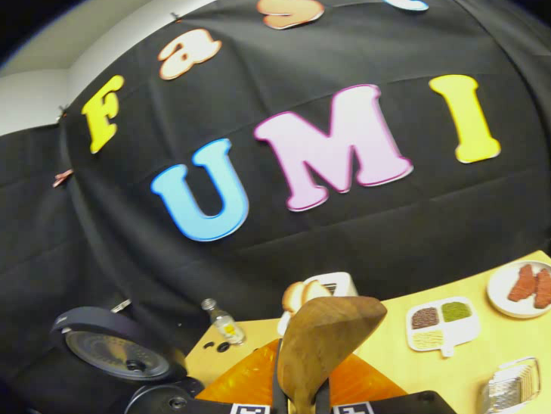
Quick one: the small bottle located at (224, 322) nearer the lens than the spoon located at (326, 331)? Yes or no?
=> no
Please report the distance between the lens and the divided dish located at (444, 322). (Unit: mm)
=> approximately 375 mm
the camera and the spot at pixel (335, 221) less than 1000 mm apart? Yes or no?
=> yes
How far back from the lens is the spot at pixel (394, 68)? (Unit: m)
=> approximately 0.534 m
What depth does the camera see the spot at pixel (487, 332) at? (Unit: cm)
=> approximately 27.6 cm
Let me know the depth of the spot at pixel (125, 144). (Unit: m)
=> approximately 0.781 m
